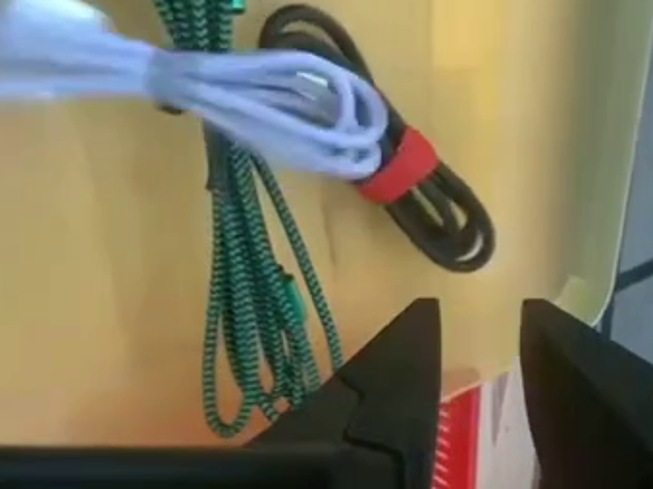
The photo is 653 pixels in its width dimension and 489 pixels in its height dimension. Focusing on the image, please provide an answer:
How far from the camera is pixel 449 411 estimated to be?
0.804ft

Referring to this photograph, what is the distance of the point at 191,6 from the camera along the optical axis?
0.502 feet

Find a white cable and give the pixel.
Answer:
(170, 76)

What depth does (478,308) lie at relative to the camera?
0.803 ft

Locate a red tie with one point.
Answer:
(403, 170)

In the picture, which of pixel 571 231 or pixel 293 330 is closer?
pixel 293 330

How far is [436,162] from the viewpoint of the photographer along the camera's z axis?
0.227 m

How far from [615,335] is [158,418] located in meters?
2.181

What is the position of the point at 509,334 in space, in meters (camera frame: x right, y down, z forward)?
(0.070, 0.034, 0.233)

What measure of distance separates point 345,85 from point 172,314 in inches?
4.11

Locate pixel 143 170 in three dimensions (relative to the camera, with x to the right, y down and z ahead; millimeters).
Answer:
(-55, -23, 203)

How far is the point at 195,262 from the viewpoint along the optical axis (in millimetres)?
222

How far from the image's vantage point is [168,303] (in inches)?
8.71

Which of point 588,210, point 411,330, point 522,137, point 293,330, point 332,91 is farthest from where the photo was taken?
point 522,137

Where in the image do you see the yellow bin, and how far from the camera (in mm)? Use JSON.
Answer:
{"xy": [33, 249], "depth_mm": 194}

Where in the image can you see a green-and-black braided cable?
[237, 230]

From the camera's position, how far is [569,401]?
78mm

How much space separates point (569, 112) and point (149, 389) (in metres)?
0.188

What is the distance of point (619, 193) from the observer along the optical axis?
0.757 ft

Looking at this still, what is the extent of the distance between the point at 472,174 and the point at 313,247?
0.272 feet

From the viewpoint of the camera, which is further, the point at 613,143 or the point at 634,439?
the point at 613,143
